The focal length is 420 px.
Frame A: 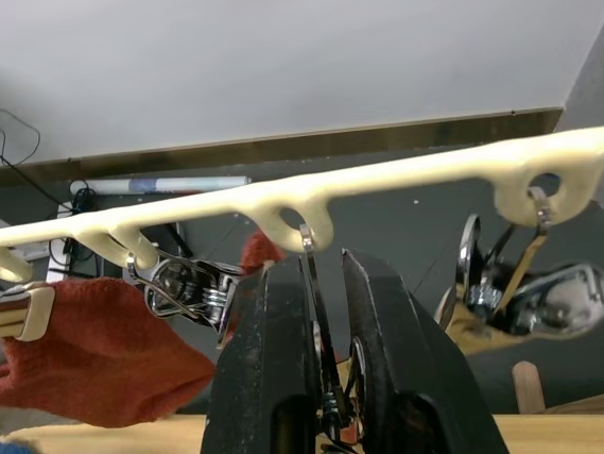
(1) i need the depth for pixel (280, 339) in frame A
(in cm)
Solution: 6.6 cm.
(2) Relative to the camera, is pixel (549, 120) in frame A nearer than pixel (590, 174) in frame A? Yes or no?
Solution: No.
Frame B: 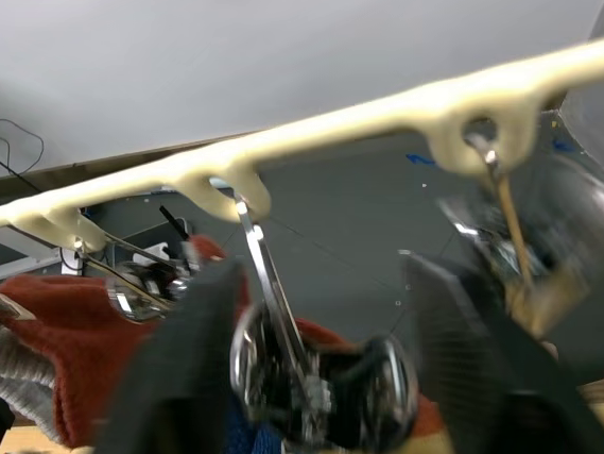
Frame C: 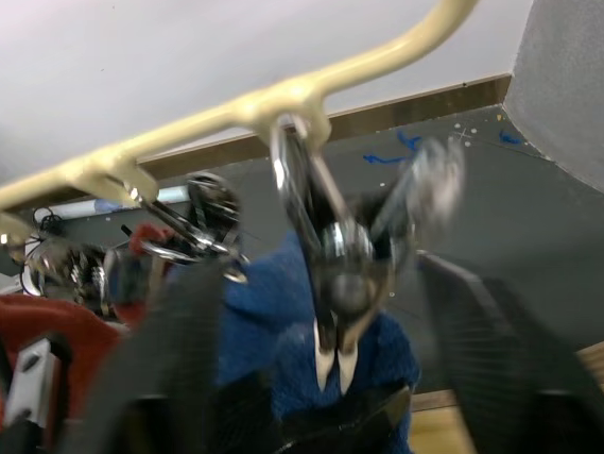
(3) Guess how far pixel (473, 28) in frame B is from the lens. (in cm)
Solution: 87.0 cm.
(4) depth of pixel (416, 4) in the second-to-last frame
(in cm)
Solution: 83.0 cm.
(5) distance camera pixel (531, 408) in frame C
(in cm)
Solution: 6.6 cm.
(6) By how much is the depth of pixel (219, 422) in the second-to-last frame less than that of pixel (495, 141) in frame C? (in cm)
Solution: 91.3 cm.
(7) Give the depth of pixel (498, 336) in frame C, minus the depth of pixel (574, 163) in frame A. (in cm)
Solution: -2.1 cm.
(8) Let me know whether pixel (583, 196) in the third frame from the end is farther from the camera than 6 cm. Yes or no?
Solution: Yes.
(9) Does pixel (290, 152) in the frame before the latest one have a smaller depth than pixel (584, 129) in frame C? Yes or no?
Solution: Yes.
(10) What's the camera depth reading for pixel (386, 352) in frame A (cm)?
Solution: 6.4 cm.
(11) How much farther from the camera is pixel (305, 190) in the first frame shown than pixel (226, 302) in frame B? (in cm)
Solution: 2.0 cm.
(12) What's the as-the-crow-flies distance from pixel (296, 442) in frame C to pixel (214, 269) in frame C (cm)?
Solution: 4.7 cm.
